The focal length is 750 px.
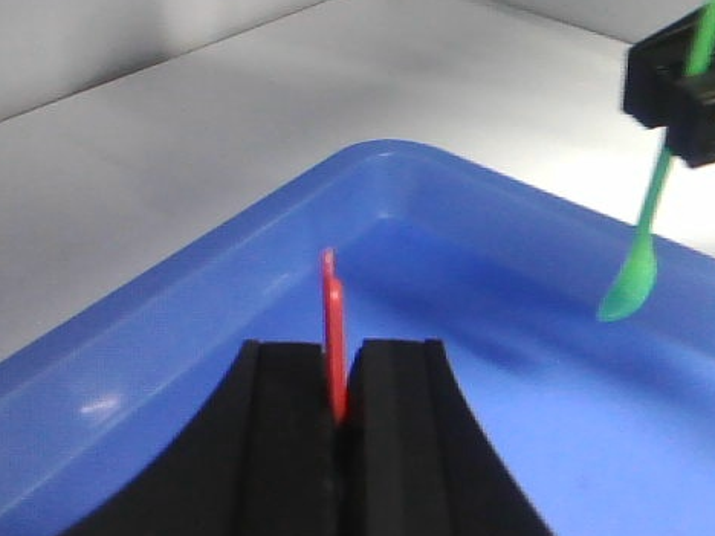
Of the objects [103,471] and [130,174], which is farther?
[130,174]

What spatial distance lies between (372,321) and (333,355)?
0.193 meters

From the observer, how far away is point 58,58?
0.412 metres

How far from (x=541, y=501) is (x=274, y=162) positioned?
0.217 m

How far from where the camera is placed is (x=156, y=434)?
251 mm

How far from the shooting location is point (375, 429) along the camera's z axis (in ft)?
0.308

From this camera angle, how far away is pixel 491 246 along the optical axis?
1.067 ft

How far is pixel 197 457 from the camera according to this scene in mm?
87

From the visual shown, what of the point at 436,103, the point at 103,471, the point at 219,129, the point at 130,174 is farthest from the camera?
the point at 436,103

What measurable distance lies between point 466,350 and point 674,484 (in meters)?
0.080

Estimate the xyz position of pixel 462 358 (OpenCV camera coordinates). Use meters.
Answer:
(0.039, 0.033, 0.285)

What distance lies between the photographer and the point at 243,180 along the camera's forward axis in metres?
0.372

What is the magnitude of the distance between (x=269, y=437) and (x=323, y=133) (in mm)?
335

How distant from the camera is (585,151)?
0.418 metres

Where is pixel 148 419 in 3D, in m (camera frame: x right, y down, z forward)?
(-0.069, 0.050, 0.255)

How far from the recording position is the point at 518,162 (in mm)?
404

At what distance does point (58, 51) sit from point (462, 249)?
0.252m

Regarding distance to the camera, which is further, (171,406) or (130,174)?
(130,174)

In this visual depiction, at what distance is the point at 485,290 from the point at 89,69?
270 millimetres

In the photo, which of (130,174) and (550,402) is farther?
(130,174)

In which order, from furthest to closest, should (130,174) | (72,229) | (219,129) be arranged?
(219,129) → (130,174) → (72,229)

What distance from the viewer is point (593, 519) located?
0.238m

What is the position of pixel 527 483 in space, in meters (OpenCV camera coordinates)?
(0.053, 0.067, 0.246)
